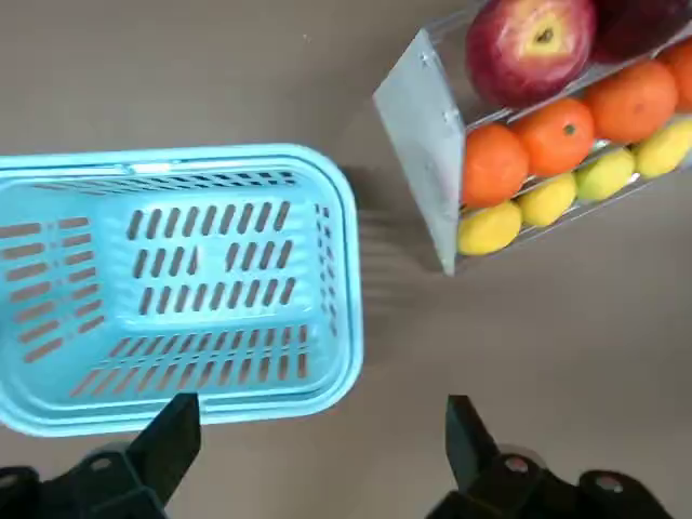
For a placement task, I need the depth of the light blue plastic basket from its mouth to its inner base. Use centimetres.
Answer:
17.9
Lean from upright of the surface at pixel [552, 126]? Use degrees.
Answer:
78
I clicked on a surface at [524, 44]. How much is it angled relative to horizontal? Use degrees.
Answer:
17
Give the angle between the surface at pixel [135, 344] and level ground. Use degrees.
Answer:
85
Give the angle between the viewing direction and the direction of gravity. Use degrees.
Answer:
10
